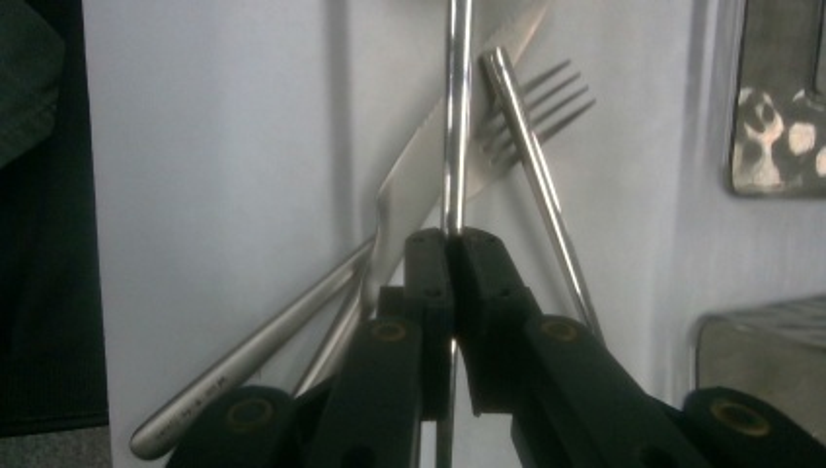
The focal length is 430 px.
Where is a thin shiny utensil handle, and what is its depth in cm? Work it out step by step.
Pixel: (158, 433)
Opposite edges: (245, 338), (266, 361)
Apparent size = √((266 − 245)² + (361 − 338)²) = 31 px
Physical size ≈ 1.1 cm
Depth = focal length × physical size ÷ apparent size = 430 × 1.1 ÷ 31 = 15.3 cm
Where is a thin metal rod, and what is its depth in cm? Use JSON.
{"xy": [497, 63], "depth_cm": 15.2}
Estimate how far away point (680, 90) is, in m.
0.18
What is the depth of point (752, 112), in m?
0.17
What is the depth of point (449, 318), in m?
0.08
